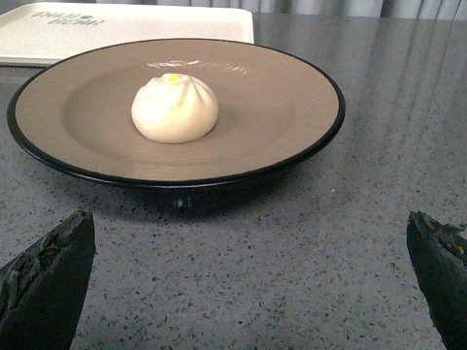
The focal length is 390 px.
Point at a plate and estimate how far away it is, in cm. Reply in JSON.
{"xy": [281, 105], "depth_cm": 29.1}
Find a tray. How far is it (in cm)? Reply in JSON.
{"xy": [39, 34], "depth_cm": 54.0}
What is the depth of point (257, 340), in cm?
16.5
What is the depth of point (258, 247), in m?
0.210
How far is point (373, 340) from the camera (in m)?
0.166
